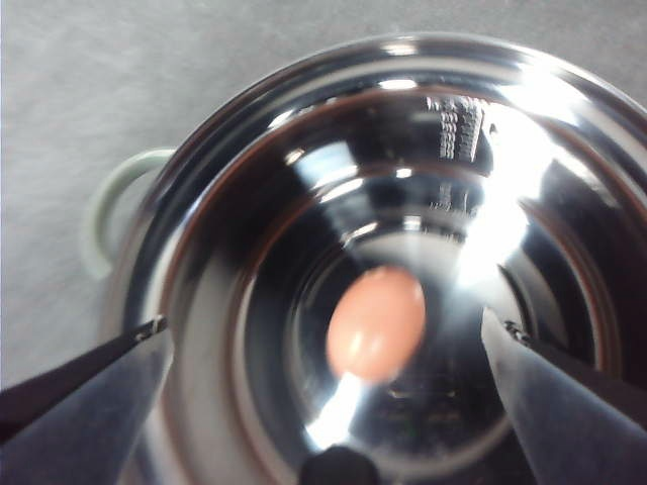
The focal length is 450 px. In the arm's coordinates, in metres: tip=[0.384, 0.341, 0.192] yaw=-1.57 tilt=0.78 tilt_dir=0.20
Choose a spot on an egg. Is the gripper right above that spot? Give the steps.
Egg: pixel (376, 321)
Where the gripper would land: (365, 365)
Offset right in the image ~ 0.006 m
Offset up in the image ~ 0.018 m
Image right, in the arm's axes = (cos(yaw), sin(yaw)) = (cos(-1.57), sin(-1.57)) = (0.001, -1.000)
Image up, in the arm's axes = (-sin(yaw), cos(yaw)) = (1.000, 0.001)
Move = offset right * image right + offset up * image up = 0.006 * (0.001, -1.000) + 0.018 * (1.000, 0.001) = (0.018, -0.006) m
Target = tip + move = (0.384, 0.341) + (0.018, -0.006) = (0.402, 0.335) m
Length of the move = sqrt(0.018**2 + (-0.006)**2) = 0.019 m
Lined up (within 0.02 m)? 0.019 < 0.02, so yes
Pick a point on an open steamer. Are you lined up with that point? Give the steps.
Open steamer: pixel (334, 254)
Where the gripper would land: (365, 365)
Offset right in the image ~ -0.022 m
Offset up in the image ~ 0.069 m
Image right, in the arm's axes = (cos(yaw), sin(yaw)) = (cos(-1.57), sin(-1.57)) = (0.001, -1.000)
Image up, in the arm's axes = (-sin(yaw), cos(yaw)) = (1.000, 0.001)
Move = offset right * image right + offset up * image up = -0.022 * (0.001, -1.000) + 0.069 * (1.000, 0.001) = (0.069, 0.022) m
Target = tip + move = (0.384, 0.341) + (0.069, 0.022) = (0.453, 0.363) m
Length of the move = sqrt(0.069**2 + 0.022**2) = 0.072 m
Lined up (within 0.02 m)? 0.072 >= 0.02, so no
